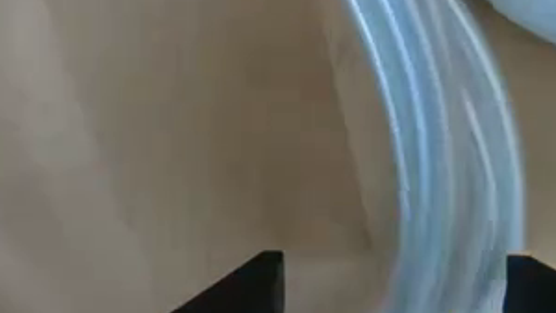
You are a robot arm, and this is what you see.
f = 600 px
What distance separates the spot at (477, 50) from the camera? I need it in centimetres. The camera is 9.3 centimetres from the spot at (477, 50).
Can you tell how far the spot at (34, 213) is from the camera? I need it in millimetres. That's 127 millimetres.
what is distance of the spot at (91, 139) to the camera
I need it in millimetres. I'd estimate 118 millimetres.
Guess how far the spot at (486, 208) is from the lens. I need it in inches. 4.0 inches, roughly.
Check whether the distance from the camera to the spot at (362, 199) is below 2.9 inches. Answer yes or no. No.
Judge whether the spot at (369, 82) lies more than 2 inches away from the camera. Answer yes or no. Yes.
